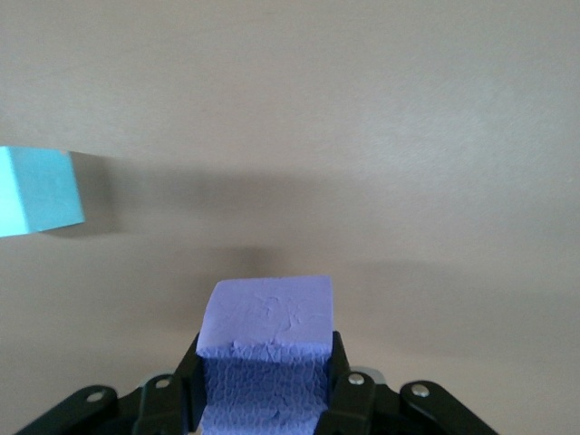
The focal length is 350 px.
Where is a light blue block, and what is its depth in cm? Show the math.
Location: (39, 192)
Endpoints: (42, 149), (42, 230)
Span in pixels = 230 − 149 = 81 px
Physical span ≈ 6.2 cm
Distance = focal length × physical span / span in pixels = 350 × 6.2 / 81 = 26.8 cm
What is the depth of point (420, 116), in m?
0.252
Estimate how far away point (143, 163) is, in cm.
28.1
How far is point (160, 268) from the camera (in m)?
0.294
